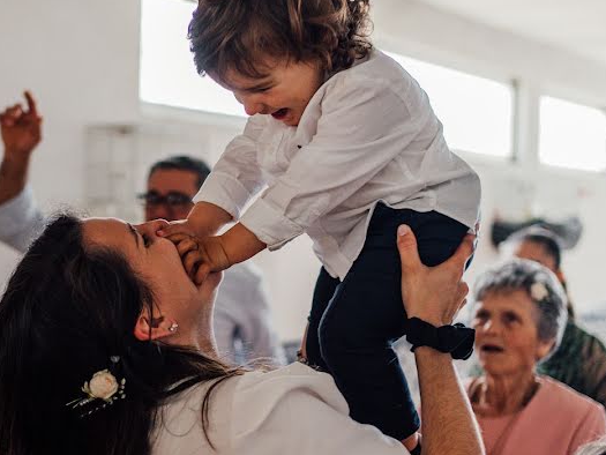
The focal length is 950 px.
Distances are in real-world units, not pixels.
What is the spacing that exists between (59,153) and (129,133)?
0.29 metres

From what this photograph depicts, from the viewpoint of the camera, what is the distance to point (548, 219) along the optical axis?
730 cm

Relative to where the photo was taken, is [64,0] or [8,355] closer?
[8,355]

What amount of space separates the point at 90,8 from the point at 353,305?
2826 millimetres

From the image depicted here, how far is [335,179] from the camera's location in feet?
4.56

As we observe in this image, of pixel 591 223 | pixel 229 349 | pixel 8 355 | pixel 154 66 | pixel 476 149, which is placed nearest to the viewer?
pixel 8 355

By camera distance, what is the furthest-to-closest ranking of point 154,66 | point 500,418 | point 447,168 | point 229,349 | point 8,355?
point 154,66
point 229,349
point 500,418
point 447,168
point 8,355

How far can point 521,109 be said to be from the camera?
745 centimetres

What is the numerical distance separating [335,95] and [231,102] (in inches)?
141

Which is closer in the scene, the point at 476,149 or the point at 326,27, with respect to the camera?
the point at 326,27

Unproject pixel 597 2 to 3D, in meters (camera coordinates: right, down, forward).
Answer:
(1.87, -1.43, 6.32)

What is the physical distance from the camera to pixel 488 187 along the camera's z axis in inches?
272

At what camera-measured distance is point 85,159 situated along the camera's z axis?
386cm

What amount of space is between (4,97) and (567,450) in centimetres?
235

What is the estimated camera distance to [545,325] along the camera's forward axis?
261 cm

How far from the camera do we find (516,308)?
2.61 meters

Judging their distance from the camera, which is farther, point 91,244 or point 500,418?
point 500,418

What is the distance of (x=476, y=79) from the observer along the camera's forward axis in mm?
7042

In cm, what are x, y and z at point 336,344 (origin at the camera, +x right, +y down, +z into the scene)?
(5, 18, 144)

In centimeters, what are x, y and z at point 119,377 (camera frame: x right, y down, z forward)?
(-24, 20, 123)

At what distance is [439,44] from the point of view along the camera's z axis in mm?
6383

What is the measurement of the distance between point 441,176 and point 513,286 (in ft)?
4.14

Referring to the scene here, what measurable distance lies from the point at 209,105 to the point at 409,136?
3.42 meters
